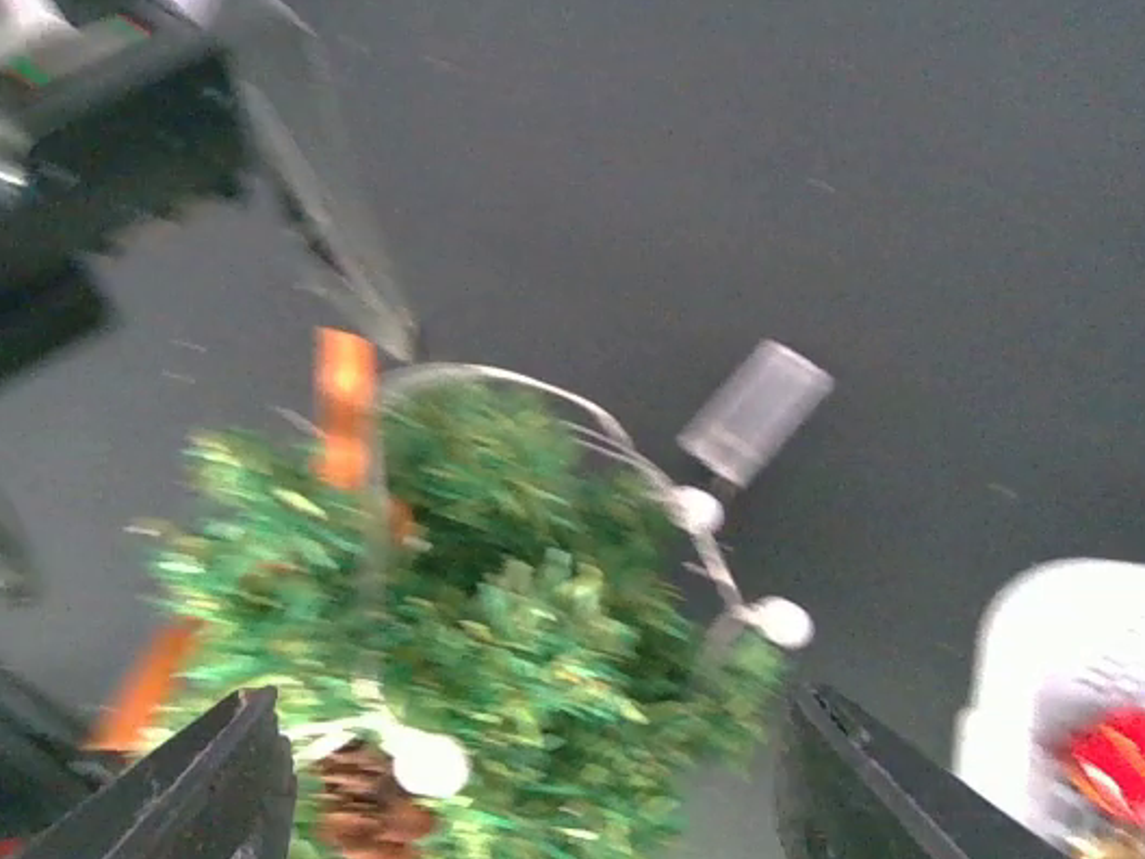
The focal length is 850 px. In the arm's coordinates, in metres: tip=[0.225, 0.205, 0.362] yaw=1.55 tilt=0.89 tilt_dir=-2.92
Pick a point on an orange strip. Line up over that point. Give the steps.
Orange strip: at (345, 404)
Spot straight below the gripper: (740, 780)
Offset right in the picture ≈ -0.082 m
Offset up in the picture ≈ 0.095 m
Picture right, in the arm's axes = (cos(yaw), sin(yaw)) = (cos(1.55), sin(1.55)) = (0.021, 1.000)
Picture up, in the arm's axes = (-sin(yaw), cos(yaw)) = (-1.000, 0.021)
Move = offset right · picture right + offset up · picture up = -0.082 · (0.021, 1.000) + 0.095 · (-1.000, 0.021) = (-0.097, -0.080) m
Goal = tip + move = (0.225, 0.205) + (-0.097, -0.080) = (0.128, 0.125) m
Length of the move = √((-0.097)² + (-0.080)²) = 0.126 m
Lined up to begin with (within 0.02 m)? 0.126 ≥ 0.02, so no
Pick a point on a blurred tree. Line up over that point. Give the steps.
Blurred tree: at (493, 645)
Spot straight below the gripper: (740, 780)
Offset right in the picture ≈ -0.042 m
Offset up in the picture ≈ 0.028 m
Picture right, in the arm's axes = (cos(yaw), sin(yaw)) = (cos(1.55), sin(1.55)) = (0.021, 1.000)
Picture up, in the arm's axes = (-sin(yaw), cos(yaw)) = (-1.000, 0.021)
Move = offset right · picture right + offset up · picture up = -0.042 · (0.021, 1.000) + 0.028 · (-1.000, 0.021) = (-0.029, -0.041) m
Goal = tip + move = (0.225, 0.205) + (-0.029, -0.041) = (0.196, 0.164) m
Length of the move = √((-0.029)² + (-0.041)²) = 0.050 m
Lined up to begin with (within 0.02 m)? 0.050 ≥ 0.02, so no
